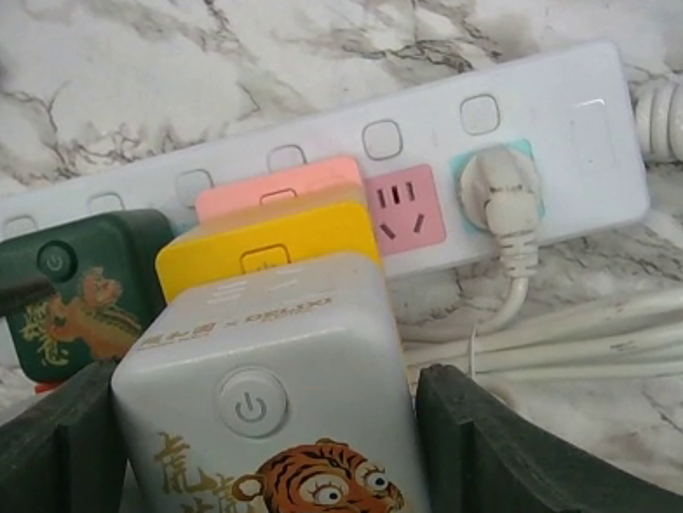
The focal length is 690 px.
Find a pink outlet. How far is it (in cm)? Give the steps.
Position in the image: (408, 208)
Edge pixels: (397, 172), (415, 248)
Apparent span = √((415 − 397)² + (248 − 172)²) = 78 px
Actual span ≈ 3.3 cm
Distance = focal length × actual span ÷ apparent span = 690 × 3.3 ÷ 78 = 29.2 cm
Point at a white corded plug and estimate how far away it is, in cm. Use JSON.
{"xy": [507, 187], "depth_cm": 26.3}
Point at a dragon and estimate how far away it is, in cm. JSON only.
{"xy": [77, 299], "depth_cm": 25.3}
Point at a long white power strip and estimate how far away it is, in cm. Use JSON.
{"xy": [563, 116], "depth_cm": 28.2}
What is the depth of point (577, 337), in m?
0.240
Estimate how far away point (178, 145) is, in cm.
34.4
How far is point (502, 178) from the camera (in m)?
0.264
